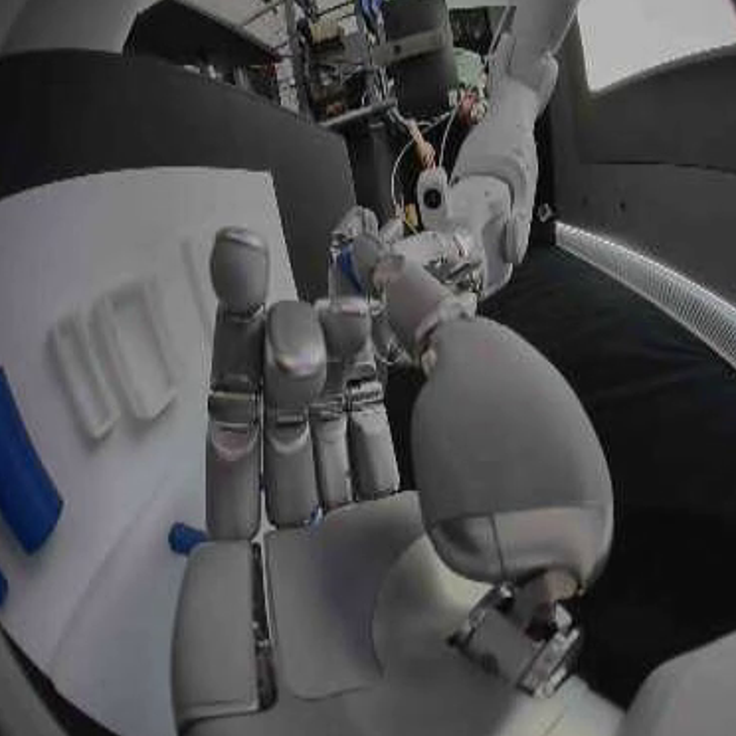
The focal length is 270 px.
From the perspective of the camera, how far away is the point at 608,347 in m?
1.106

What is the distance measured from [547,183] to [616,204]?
0.961m

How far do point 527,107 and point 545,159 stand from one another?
106.69 inches

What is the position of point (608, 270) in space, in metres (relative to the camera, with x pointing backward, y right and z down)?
(-1.683, 2.099, -0.661)

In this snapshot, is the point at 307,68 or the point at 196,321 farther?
the point at 307,68

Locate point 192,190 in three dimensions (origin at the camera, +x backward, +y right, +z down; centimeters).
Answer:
(-17.9, -14.9, -11.3)

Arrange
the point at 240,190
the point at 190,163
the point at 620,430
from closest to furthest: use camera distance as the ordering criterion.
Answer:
the point at 190,163 < the point at 240,190 < the point at 620,430

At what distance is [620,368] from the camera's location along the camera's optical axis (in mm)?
970

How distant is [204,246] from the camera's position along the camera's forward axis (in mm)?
196

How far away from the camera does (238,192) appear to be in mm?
235

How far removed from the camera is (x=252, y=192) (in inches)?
10.18

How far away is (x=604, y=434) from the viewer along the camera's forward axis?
787 millimetres

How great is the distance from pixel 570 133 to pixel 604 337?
1631 mm

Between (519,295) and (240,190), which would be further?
(519,295)

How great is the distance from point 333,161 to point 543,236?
115.57 inches

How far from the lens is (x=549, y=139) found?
1910 mm

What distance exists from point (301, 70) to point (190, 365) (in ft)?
4.249

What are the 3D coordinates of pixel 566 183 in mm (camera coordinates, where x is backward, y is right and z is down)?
(-1896, 1923, -1437)

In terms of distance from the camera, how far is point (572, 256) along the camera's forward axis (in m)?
2.134

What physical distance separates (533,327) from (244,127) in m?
1.725

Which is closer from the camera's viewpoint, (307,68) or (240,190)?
(240,190)

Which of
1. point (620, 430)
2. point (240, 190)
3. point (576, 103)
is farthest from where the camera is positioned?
point (576, 103)

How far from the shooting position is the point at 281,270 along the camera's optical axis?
320mm
